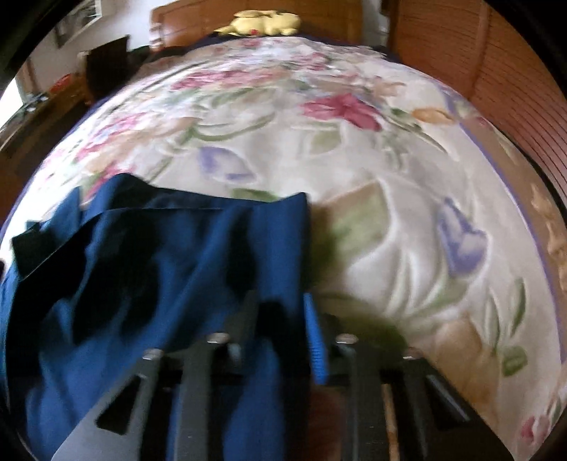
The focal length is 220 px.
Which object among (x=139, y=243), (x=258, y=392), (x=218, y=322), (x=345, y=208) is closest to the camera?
(x=258, y=392)

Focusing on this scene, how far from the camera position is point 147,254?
0.162 metres

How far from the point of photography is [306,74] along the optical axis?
1.534ft

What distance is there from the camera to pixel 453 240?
0.600 feet

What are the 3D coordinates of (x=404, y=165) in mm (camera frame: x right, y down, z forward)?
(153, -105, 246)

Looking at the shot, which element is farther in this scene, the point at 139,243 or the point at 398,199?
the point at 398,199

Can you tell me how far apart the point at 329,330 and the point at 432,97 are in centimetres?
48.2

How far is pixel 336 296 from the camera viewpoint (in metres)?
0.170

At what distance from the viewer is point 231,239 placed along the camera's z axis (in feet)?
0.538

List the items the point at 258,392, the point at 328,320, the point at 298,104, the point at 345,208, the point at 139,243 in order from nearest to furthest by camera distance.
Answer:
the point at 328,320
the point at 258,392
the point at 139,243
the point at 345,208
the point at 298,104

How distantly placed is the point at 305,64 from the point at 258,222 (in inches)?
26.74

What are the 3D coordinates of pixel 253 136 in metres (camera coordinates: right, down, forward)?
(-0.045, -0.160, 0.294)

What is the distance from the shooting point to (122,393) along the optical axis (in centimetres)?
4.2

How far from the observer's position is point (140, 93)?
538mm

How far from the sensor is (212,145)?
289 mm

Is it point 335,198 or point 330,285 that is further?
point 335,198

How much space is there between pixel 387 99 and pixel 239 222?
0.386 metres

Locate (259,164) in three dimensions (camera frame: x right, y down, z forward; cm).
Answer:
(-3.0, -10.1, 25.9)

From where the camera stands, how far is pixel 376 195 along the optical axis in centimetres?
22.5

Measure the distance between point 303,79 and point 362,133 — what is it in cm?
29.0

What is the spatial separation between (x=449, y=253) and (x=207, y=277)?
217 millimetres

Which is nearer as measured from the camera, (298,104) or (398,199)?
(398,199)

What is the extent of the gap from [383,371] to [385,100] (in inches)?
17.82
